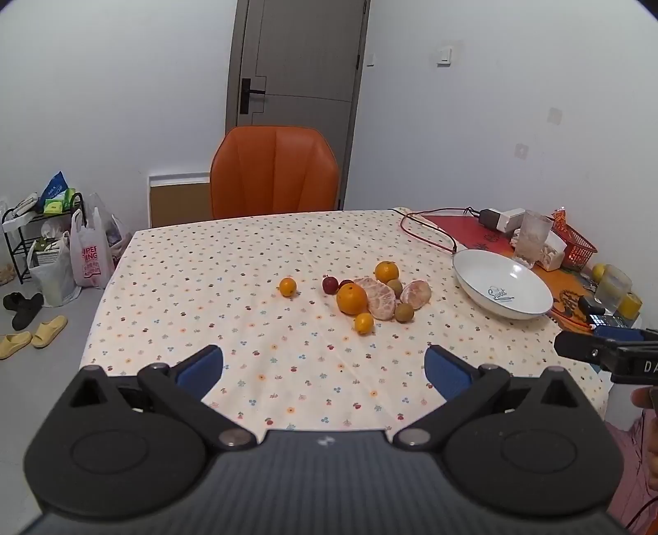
how wide would u say the small orange at x=350, y=298 is
(in meters) Digits only. 0.041
I need to know which is nearer the camera, the red basket at x=579, y=251 or the small orange at x=350, y=298. small orange
I'm wondering how far the red basket at x=579, y=251 is from the small orange at x=350, y=298. (in meters) Digits only. 0.727
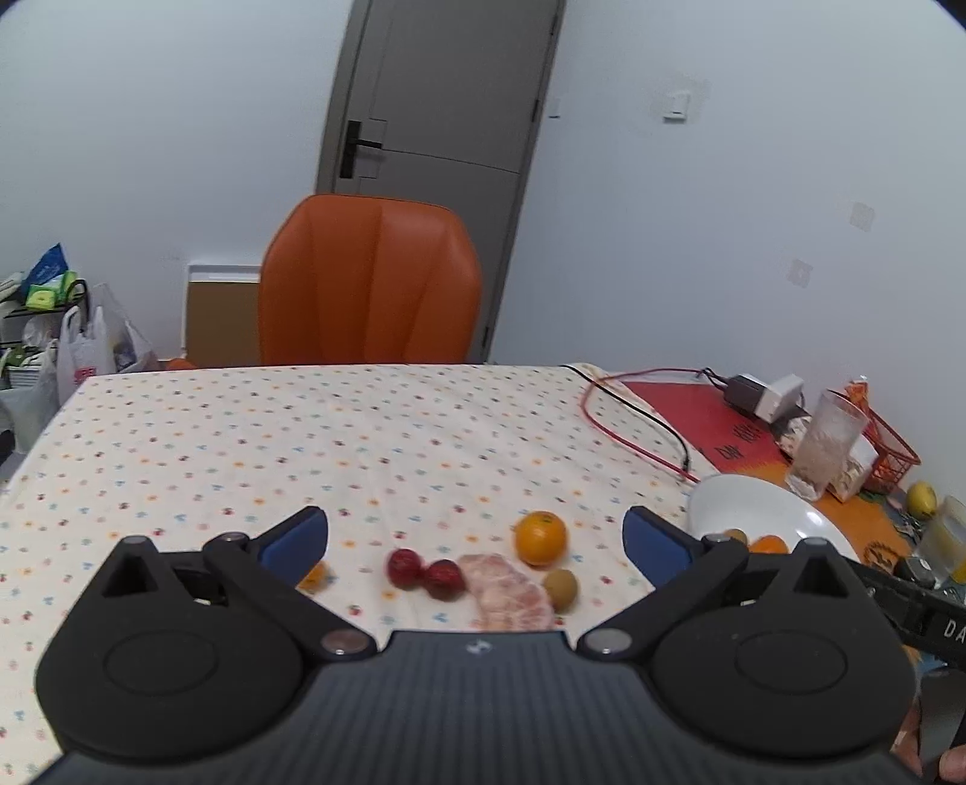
I need to know which is nearer the camera, the shallow white ceramic plate at x=753, y=505 or the small orange at x=541, y=532. small orange
I'm wondering how far the red apple at x=444, y=581 is from the small orange at x=541, y=532. (in meters) Digits only. 0.077
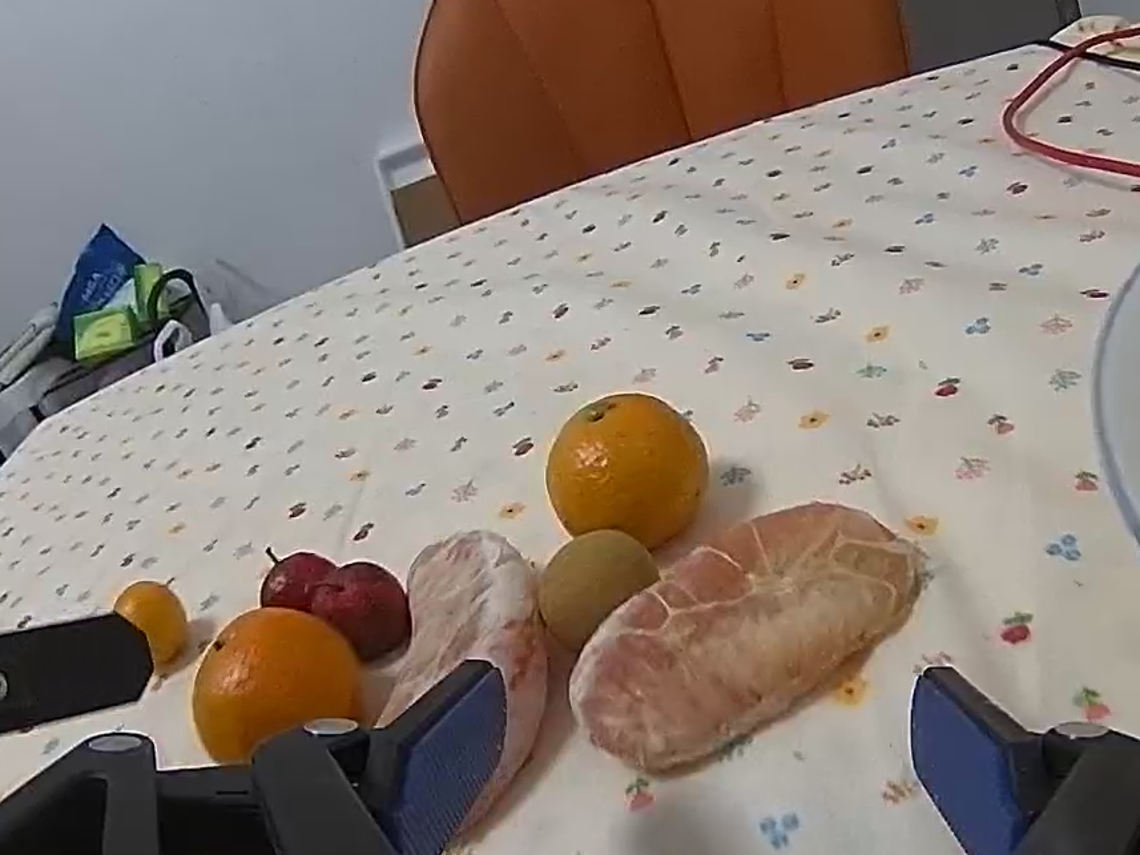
I'm wondering how far the peeled pomelo segment at x=784, y=596 is from the brownish-green fruit at x=607, y=565. (in meters) Digits only. 0.042
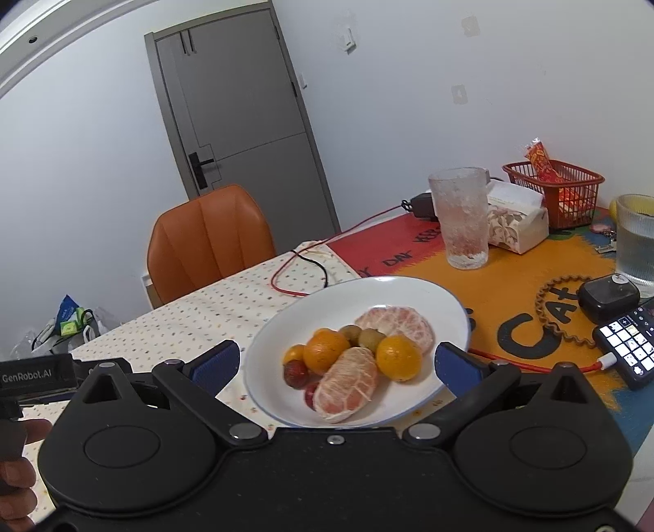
I'm wondering how far the orange at x=398, y=357 is from the red basket at x=575, y=213. (in meters) Digits only. 0.416
